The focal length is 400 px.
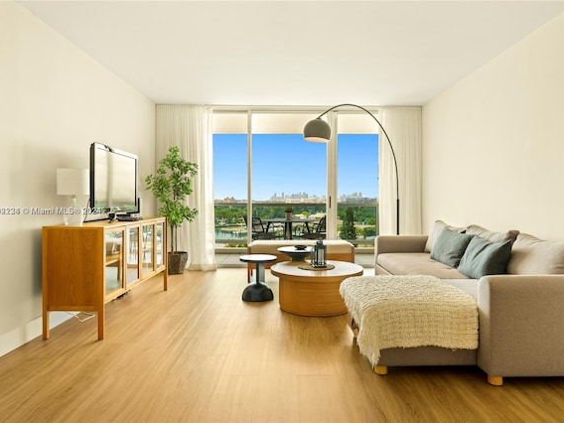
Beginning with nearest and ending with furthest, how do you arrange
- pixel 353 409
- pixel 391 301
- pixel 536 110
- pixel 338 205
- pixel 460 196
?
1. pixel 353 409
2. pixel 391 301
3. pixel 536 110
4. pixel 460 196
5. pixel 338 205

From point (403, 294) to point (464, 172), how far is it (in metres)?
2.97

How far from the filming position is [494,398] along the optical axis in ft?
6.90

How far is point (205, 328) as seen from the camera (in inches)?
133

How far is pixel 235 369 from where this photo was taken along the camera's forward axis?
2.52 metres

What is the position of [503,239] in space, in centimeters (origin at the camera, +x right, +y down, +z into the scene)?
(193, 25, 341)

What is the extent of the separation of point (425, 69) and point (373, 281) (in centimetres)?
284

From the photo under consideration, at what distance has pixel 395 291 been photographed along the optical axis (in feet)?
8.50

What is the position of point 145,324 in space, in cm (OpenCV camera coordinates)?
(-119, 98, 350)

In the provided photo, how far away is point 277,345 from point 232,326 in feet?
2.01

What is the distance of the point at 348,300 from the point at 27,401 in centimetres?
199

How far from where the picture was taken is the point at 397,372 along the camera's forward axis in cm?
245

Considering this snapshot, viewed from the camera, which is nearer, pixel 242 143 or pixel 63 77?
pixel 63 77

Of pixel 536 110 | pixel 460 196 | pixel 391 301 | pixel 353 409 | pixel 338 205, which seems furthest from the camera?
pixel 338 205

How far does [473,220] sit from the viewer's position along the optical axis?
4.66m

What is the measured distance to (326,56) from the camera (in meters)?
4.09

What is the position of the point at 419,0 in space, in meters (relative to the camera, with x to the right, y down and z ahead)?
(1.04, -1.59, 2.97)

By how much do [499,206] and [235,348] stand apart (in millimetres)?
3023

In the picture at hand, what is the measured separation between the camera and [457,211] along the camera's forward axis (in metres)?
5.08

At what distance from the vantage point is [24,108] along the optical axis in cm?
311

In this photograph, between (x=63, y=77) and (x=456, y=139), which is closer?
(x=63, y=77)

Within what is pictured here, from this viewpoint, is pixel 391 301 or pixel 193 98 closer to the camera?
pixel 391 301

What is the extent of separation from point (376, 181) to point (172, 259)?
3.41 m
